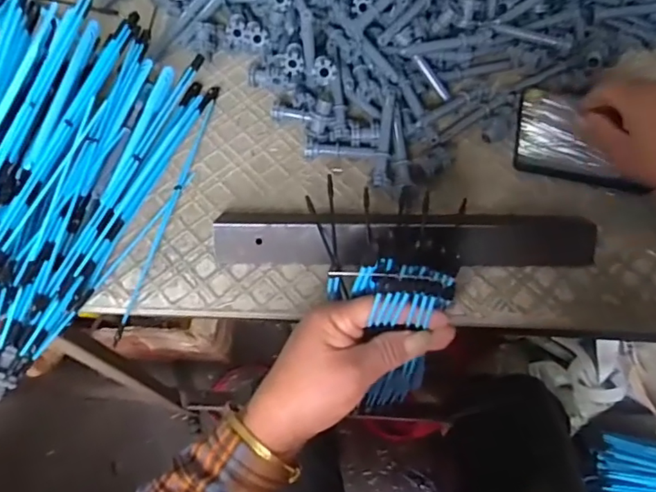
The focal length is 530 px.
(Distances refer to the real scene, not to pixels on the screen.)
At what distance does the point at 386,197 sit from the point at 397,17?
0.584 feet

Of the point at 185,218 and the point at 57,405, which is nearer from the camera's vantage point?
the point at 185,218

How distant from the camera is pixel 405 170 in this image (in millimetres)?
469

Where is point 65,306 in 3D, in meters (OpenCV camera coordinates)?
(-0.199, 0.046, 0.414)

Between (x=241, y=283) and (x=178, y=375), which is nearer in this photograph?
(x=241, y=283)

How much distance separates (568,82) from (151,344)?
842 mm

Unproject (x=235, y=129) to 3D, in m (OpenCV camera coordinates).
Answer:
(-0.089, -0.112, 0.512)

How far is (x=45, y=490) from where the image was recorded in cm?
105.7

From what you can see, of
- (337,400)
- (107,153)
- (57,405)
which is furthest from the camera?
(57,405)

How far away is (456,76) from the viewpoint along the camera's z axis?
0.52 meters

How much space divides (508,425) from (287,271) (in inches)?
12.55

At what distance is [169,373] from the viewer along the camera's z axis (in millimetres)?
1160

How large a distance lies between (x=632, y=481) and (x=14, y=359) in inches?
35.55

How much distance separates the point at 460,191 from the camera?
0.48m

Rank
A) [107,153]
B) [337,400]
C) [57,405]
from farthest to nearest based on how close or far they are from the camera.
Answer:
[57,405], [107,153], [337,400]

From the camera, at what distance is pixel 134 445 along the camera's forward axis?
1.11 metres

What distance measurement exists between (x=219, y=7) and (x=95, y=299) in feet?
1.09

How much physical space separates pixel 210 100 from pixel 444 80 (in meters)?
0.23

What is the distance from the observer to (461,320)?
42.3cm

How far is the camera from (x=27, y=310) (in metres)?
0.39

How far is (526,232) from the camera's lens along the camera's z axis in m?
0.45

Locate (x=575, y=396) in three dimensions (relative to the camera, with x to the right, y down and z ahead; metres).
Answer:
(0.435, 0.263, 0.913)
